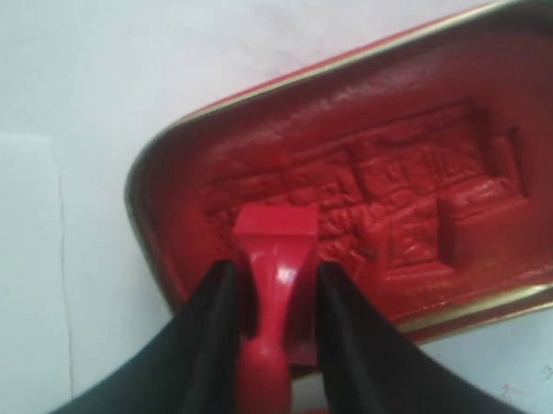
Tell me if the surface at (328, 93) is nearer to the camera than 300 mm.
Yes
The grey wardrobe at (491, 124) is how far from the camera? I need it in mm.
This image doesn't seem to have a grey wardrobe in it.
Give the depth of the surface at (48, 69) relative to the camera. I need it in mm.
About 125 mm
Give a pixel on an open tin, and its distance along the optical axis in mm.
(409, 202), 129 mm
